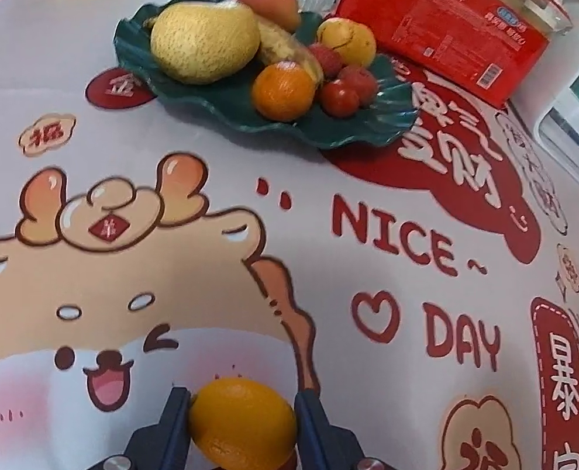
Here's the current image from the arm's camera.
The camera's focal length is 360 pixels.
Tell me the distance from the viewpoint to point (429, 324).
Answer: 18.7 cm
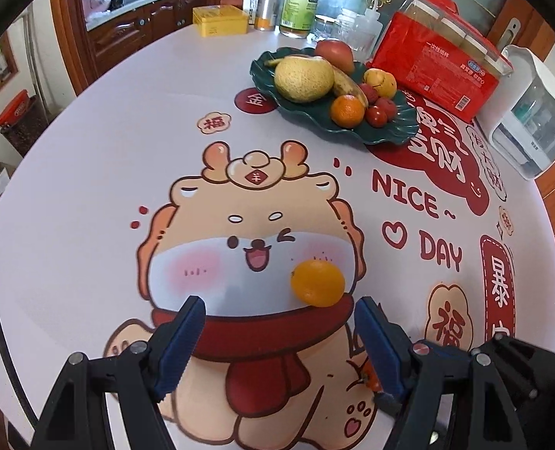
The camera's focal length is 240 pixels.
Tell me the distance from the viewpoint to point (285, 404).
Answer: 12.9 cm
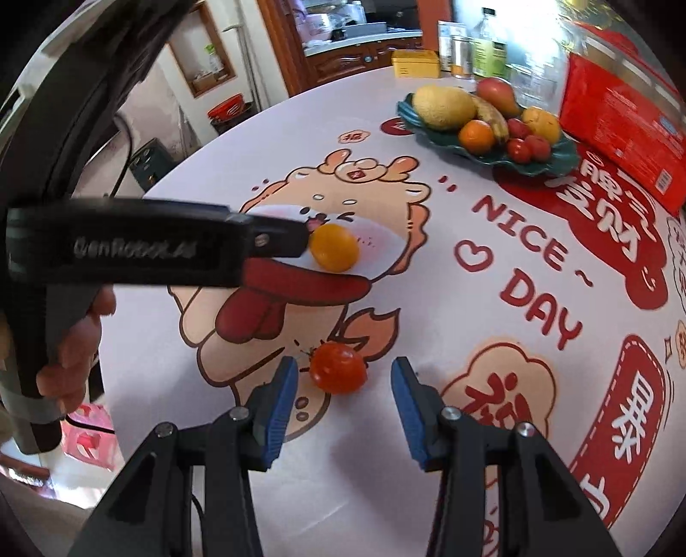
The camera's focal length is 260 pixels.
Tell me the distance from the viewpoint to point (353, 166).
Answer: 25.0 cm
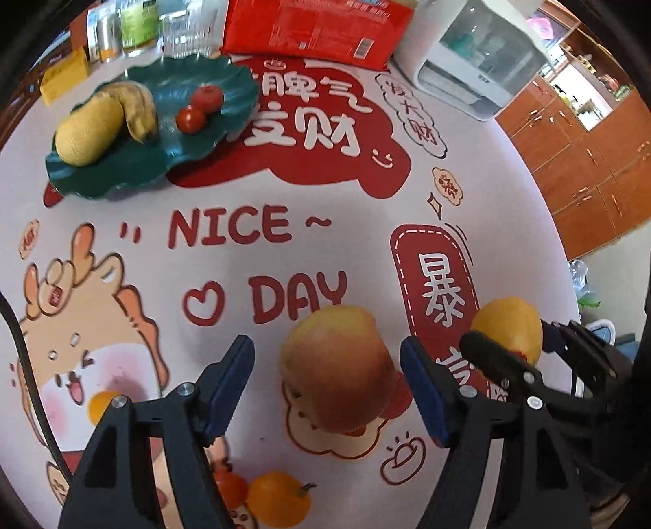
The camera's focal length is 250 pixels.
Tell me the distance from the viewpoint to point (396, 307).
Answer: 19.2 cm
